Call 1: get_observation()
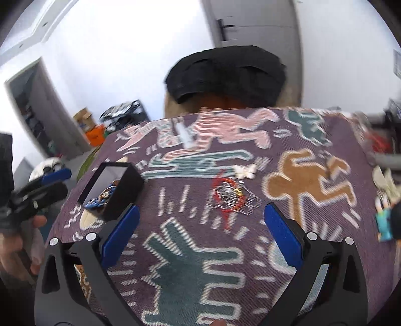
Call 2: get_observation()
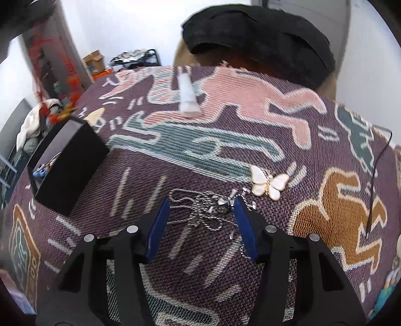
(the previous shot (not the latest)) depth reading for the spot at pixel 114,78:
1528 millimeters
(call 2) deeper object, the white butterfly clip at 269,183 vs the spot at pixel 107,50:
the spot at pixel 107,50
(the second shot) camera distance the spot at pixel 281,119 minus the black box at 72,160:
56 millimeters
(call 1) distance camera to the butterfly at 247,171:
257 millimeters
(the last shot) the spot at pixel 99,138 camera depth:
165 millimeters
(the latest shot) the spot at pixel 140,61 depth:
1353 millimeters
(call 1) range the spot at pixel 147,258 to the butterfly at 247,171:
219 millimeters
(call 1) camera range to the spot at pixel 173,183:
290 millimeters
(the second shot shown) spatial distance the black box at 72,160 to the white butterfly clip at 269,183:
216 millimeters
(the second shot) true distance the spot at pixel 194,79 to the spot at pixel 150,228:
250 millimeters
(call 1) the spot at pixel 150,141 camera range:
421 millimeters
